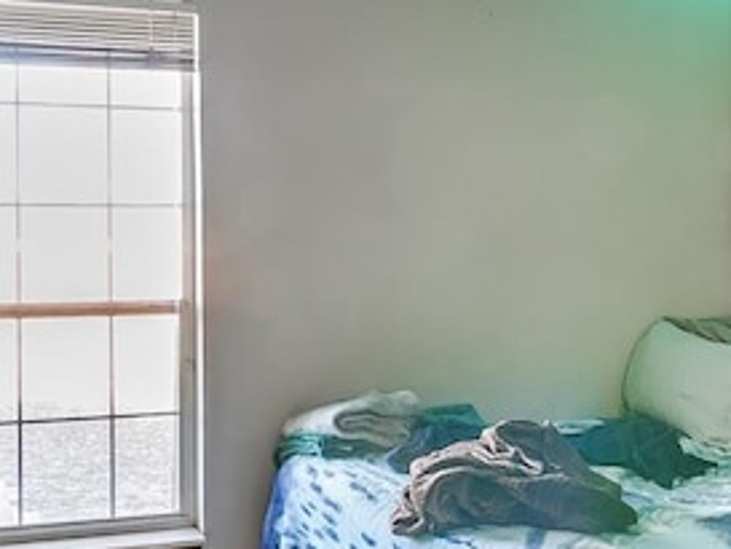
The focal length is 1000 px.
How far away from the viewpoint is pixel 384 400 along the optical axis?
335cm

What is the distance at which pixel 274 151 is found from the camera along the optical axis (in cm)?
349

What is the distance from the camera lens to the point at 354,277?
3.58 m

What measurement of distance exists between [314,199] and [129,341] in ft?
2.66

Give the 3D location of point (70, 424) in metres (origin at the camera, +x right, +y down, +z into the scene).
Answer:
(-1.01, 0.51, 3.42)

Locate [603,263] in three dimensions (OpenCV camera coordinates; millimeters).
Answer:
(938, -40, 3905)

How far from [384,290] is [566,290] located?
75 cm

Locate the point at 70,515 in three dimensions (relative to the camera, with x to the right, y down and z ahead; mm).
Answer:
(-1007, 826, 3417)

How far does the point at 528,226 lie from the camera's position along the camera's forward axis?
381 centimetres

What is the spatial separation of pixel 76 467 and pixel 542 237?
1898 millimetres

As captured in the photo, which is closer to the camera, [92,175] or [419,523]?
[419,523]

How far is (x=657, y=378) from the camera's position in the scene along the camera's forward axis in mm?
3684

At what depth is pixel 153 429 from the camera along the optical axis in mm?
3509

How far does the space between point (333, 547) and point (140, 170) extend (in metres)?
1.51

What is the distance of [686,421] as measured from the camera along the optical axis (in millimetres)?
3458

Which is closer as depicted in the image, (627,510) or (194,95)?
(627,510)

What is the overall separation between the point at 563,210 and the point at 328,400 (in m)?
1.18

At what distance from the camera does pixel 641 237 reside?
13.0 ft

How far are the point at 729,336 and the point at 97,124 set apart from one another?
7.88 ft

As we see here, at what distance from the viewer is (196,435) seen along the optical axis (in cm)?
347

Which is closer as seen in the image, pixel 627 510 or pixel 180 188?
pixel 627 510
